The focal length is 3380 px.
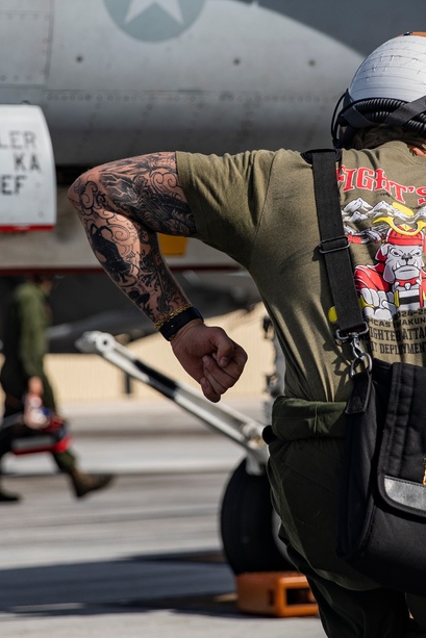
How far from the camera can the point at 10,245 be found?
1553 cm

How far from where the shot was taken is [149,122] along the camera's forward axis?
44.5 feet

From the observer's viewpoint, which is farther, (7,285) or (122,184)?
(7,285)

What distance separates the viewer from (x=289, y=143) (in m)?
14.2

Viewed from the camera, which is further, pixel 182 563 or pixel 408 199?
pixel 182 563

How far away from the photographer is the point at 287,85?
45.0ft

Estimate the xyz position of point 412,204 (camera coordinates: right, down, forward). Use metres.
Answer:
(0.45, -0.25, 7.51)

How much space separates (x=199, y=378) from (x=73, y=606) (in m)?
9.26

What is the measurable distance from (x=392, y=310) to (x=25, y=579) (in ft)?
40.3

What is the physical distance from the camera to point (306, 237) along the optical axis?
294 inches

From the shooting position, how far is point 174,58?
13.4 meters

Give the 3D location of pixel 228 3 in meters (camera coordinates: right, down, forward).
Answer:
(0.06, -1.26, 13.41)

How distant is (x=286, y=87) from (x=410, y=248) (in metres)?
6.39

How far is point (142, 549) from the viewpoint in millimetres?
22621

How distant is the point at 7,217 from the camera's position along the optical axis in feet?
41.8

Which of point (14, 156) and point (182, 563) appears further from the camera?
point (182, 563)

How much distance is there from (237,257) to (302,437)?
21.2 inches

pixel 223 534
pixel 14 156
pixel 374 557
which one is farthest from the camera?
pixel 223 534

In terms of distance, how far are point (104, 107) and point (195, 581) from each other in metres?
5.70

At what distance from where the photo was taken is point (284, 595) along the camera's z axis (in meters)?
15.4

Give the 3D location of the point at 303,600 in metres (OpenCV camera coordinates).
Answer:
(0.42, 1.29, 15.64)

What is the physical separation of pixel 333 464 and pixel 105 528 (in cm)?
1889

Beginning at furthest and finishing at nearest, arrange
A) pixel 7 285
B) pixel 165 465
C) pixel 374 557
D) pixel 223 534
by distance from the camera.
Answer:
1. pixel 165 465
2. pixel 7 285
3. pixel 223 534
4. pixel 374 557
